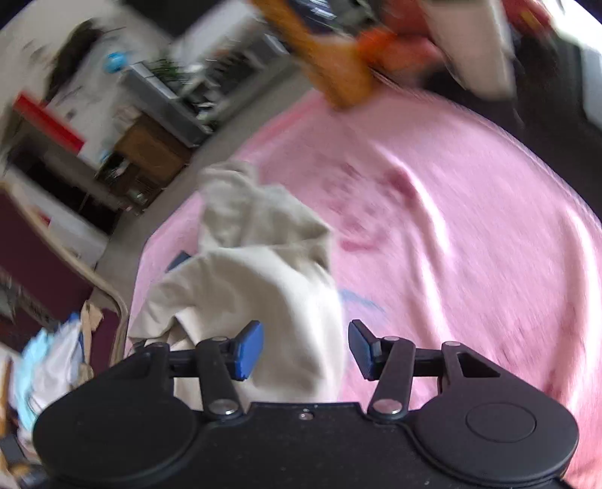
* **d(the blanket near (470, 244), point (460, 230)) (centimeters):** 1.6
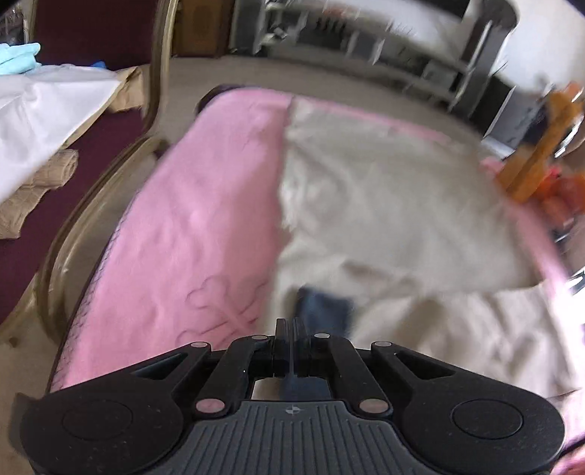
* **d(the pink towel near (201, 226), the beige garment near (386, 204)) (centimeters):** 20.6
